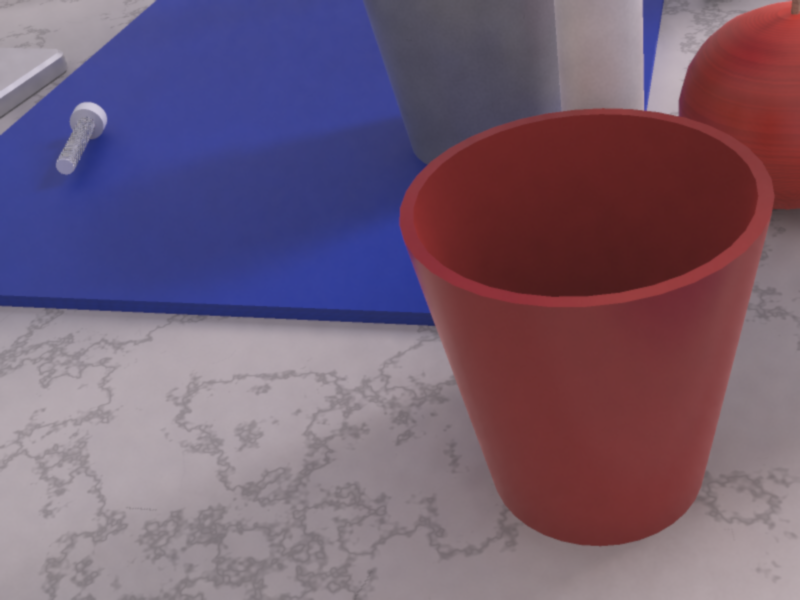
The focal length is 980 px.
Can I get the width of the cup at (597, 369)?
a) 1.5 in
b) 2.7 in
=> b) 2.7 in
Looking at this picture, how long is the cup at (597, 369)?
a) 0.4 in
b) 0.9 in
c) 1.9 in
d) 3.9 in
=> d) 3.9 in
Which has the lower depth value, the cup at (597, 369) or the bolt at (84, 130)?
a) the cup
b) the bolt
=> a) the cup
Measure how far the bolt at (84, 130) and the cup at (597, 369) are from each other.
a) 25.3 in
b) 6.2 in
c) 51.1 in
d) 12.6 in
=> d) 12.6 in
